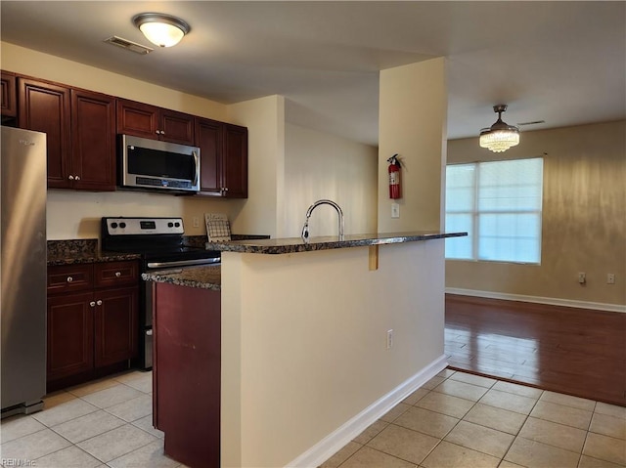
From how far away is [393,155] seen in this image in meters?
3.40

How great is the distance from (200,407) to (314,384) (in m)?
0.51

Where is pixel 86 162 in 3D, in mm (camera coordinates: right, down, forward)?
(-1652, -521, 3105)

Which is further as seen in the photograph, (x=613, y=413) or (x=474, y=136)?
(x=474, y=136)

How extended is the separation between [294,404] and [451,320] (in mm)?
3384

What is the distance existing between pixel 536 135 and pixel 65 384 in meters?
5.99

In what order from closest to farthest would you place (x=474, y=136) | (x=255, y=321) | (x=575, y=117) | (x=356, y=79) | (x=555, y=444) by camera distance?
(x=255, y=321) → (x=555, y=444) → (x=356, y=79) → (x=575, y=117) → (x=474, y=136)

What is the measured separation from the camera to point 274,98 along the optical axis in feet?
13.6

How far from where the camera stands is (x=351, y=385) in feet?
7.28

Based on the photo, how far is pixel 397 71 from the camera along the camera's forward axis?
3383mm

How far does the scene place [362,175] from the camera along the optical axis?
23.0 feet

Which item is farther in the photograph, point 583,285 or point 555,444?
point 583,285

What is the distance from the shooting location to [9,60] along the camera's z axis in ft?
9.48

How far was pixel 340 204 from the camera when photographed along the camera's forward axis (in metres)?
6.54

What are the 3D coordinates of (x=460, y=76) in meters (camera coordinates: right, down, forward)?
(1.24, -1.33, 3.60)

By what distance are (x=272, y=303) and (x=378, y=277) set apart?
0.88 meters

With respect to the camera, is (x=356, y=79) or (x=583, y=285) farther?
(x=583, y=285)

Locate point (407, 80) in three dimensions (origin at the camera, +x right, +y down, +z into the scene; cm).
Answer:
(74, -121, 334)

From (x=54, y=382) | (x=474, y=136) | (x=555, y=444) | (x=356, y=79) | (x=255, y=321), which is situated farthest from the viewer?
(x=474, y=136)

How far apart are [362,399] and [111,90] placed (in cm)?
305

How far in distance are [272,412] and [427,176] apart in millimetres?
2178

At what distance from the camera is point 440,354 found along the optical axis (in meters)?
3.26

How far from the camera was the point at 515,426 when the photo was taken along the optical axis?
7.72ft
